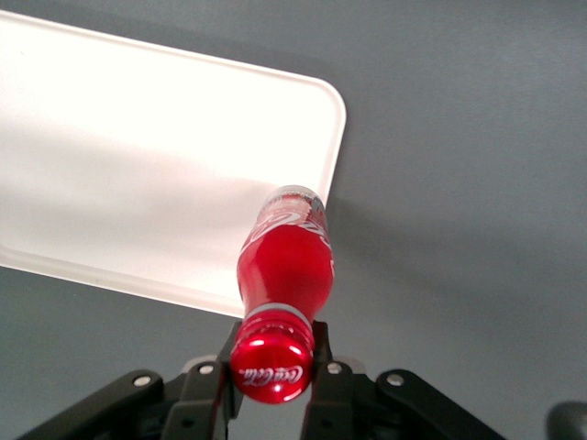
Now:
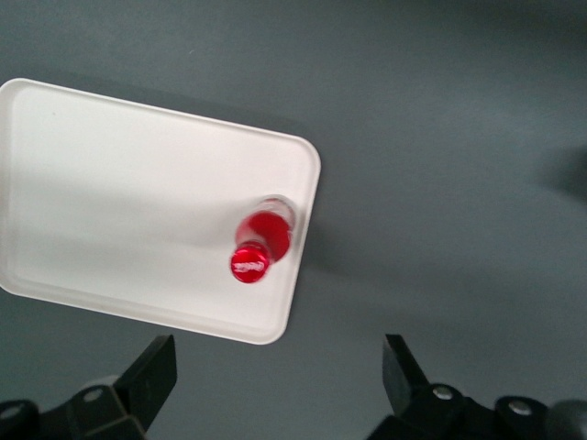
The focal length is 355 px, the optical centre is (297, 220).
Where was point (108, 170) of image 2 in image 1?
[93, 123]
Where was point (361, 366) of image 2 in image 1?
[387, 348]
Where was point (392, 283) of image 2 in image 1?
[427, 258]
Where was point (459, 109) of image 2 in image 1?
[528, 41]
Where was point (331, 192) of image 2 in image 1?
[359, 150]
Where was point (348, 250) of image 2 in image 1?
[377, 219]
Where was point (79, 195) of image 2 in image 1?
[61, 153]
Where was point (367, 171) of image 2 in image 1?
[403, 123]
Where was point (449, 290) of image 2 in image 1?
[495, 266]
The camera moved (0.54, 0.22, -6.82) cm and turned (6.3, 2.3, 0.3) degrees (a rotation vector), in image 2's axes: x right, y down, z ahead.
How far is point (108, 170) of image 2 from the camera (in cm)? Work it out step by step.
In image 1: (93, 123)
Lens distortion: small
Corrected for the turn = (93, 123) rotated by (-6.3, -2.3, -0.3) degrees = (78, 163)
Shift in x = 78 - 108 = -30 px
Pixels from centre = 78 - 297 = -219 px
Depth = (focal length × move right - pixels from centre × move ahead) / shift = (355 × 0.54 - (-219) × (-6.82)) / (-30) = (191.7 - 1493.58) / (-30) = -1301.88 / (-30) = 43.4 cm
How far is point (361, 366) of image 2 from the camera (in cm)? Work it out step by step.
In image 1: (387, 348)
Lens distortion: small
Corrected for the turn = (387, 348) rotated by (-6.3, -2.3, -0.3) degrees = (377, 392)
Shift in y = 392 - 366 = 26 px
Pixels from centre = 392 - 220 = 172 px
Depth = (focal length × move down - pixels from centre × move ahead) / shift = (355 × 0.22 - 172 × (-6.82)) / 26 = (78.1 - (-1173.04)) / 26 = 1251.14 / 26 = 48.1 cm
